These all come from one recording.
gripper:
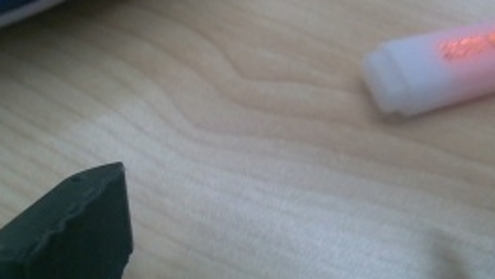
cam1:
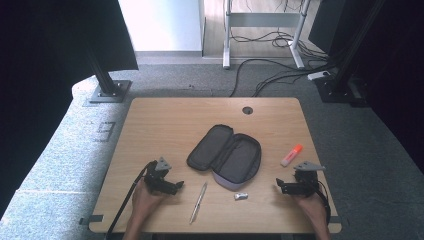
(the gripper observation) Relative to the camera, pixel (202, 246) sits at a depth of 11 centimeters.
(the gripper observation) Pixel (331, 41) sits 15 centimeters from the camera.
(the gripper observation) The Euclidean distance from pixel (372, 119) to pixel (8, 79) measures 13 centimeters.
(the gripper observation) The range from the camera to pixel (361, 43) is 15 centimeters.
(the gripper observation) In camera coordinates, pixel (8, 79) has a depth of 15 centimeters.
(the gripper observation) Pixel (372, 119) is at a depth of 13 centimeters.
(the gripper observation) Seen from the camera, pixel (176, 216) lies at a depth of 12 centimeters.
